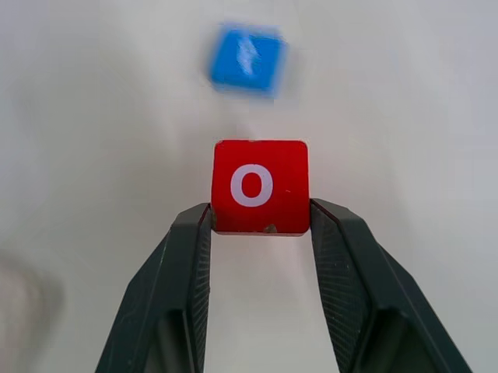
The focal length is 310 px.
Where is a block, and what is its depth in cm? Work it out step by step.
Location: (260, 189)
Edge pixels: (212, 186), (308, 187)
Apparent span = sqrt((308 - 212)**2 + (187 - 186)**2) = 96 px
True span ~ 3.2 cm
Depth = focal length * true span / apparent span = 310 * 3.2 / 96 = 10.3 cm
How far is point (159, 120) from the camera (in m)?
0.16
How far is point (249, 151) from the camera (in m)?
0.11
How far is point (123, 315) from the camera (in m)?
0.06
